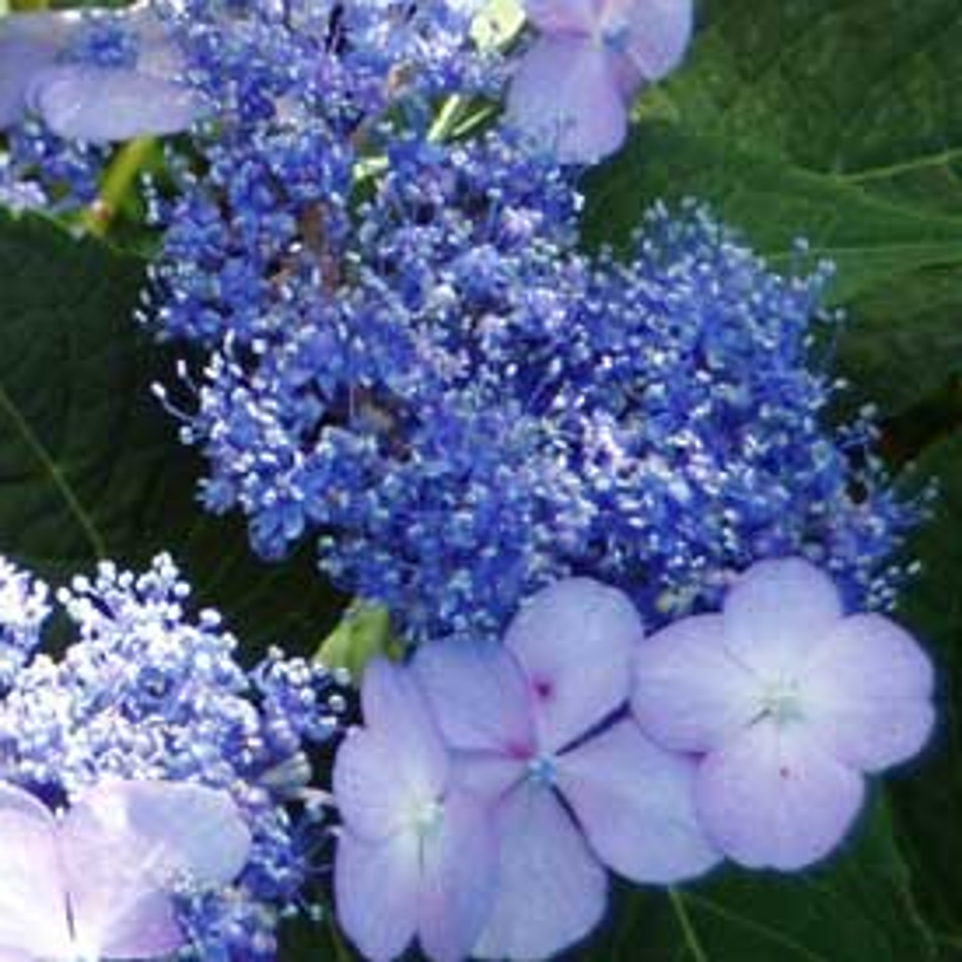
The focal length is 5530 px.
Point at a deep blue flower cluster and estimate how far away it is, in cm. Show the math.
Pixel: (474, 323)
Opposite edges: (180, 36), (879, 603)
Span in pixels = √((879 − 180)² + (603 − 36)²) = 900 px
True span ≈ 7.6 cm
Distance from the camera = focal length × true span ÷ span in pixels = 5530 × 7.6 ÷ 900 = 46.7 cm
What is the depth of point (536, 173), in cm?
47.3
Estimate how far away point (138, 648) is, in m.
0.44
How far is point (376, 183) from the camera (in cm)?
47.7
